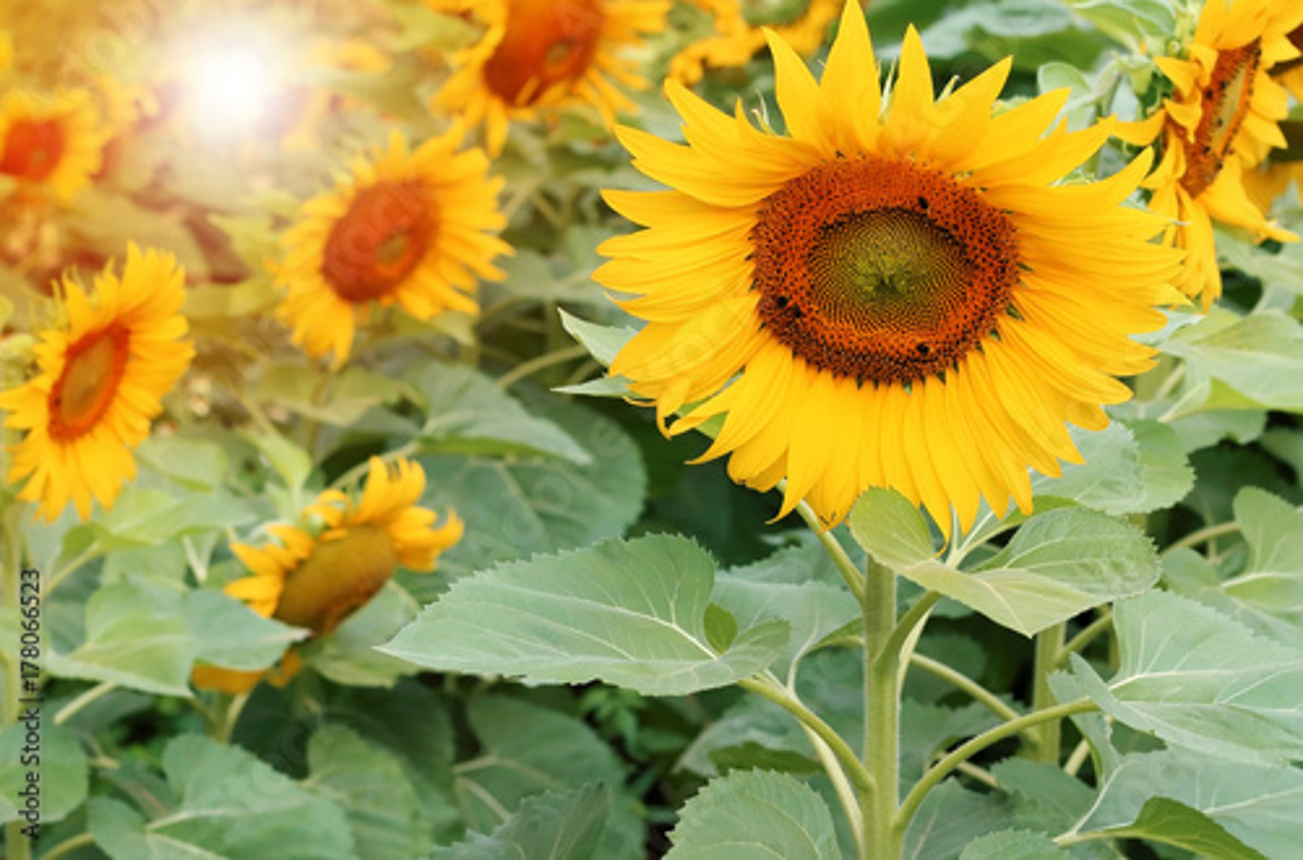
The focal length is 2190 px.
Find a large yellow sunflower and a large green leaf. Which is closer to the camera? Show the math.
Large yellow sunflower: pixel (392, 241), depth ~ 149.1 cm
Large green leaf: pixel (592, 621), depth ~ 92.5 cm
Compare the depths: 92.5 < 149.1
Closer: large green leaf
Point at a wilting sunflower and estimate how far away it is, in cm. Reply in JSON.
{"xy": [337, 559], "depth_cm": 133.9}
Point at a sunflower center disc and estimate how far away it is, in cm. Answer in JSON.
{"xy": [882, 269], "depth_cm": 93.3}
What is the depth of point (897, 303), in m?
0.942
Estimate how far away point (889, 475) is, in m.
0.922
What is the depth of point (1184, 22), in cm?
101.2
